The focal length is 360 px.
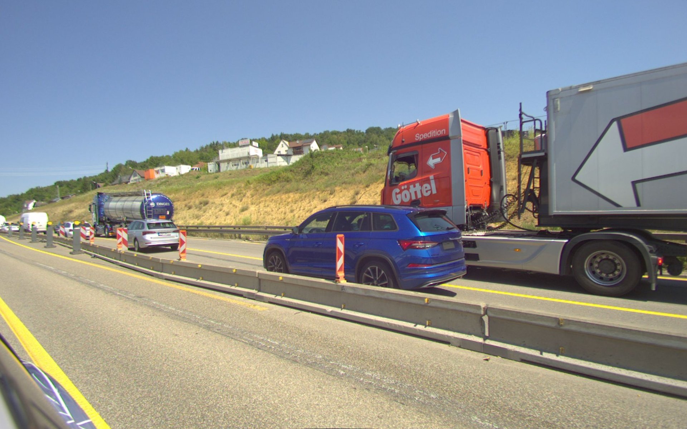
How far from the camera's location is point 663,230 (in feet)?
23.0

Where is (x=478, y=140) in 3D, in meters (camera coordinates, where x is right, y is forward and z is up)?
(3.04, 7.72, 1.54)

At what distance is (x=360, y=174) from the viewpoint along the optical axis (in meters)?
28.3

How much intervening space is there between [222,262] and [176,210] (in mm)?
15898

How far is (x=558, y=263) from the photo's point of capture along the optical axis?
6649 mm

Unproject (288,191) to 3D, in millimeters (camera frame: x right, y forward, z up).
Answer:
(-4614, 33381, 1982)

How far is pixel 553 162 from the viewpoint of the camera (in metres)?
8.11

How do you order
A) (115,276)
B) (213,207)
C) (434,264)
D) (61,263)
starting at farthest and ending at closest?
(213,207)
(61,263)
(115,276)
(434,264)

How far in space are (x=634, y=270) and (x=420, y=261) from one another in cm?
392

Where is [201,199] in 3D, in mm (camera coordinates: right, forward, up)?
(-17670, 46288, 1741)

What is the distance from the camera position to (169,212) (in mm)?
25441

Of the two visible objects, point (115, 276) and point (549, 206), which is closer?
point (549, 206)

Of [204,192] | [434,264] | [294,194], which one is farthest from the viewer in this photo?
[204,192]

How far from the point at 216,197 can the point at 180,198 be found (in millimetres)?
10674

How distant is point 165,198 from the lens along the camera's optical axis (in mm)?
25342

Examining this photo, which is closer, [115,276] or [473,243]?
[473,243]

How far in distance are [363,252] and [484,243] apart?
1.95m

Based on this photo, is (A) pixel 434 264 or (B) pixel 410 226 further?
(B) pixel 410 226

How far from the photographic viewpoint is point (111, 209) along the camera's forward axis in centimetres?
2967

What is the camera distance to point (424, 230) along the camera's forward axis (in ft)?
18.1

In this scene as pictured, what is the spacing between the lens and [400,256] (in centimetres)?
561

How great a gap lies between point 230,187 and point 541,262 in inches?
1664

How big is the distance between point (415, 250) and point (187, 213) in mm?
42505
